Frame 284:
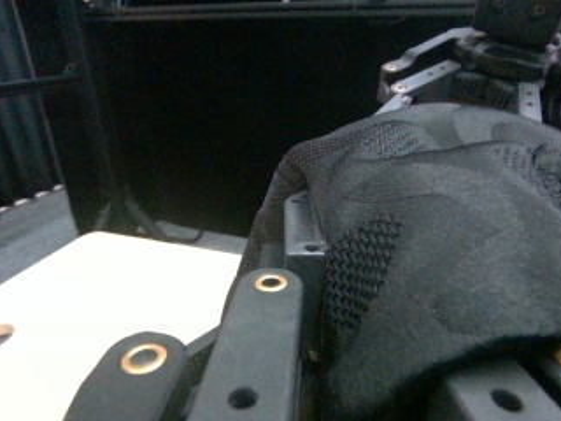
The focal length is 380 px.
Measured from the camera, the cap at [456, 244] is 64 mm away.
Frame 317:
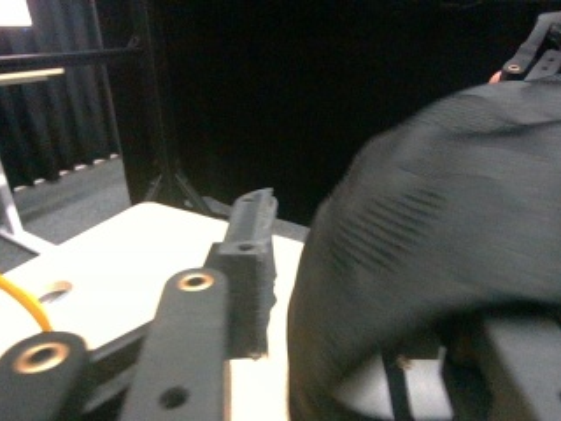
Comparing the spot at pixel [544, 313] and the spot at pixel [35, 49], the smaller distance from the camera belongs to the spot at pixel [544, 313].
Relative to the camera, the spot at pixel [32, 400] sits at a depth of 51 mm.
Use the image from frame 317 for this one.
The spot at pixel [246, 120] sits 1291 mm from the camera.
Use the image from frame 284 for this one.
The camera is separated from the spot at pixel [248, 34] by 1058 mm.
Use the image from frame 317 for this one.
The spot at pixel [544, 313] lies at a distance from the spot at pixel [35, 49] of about 2501 mm.
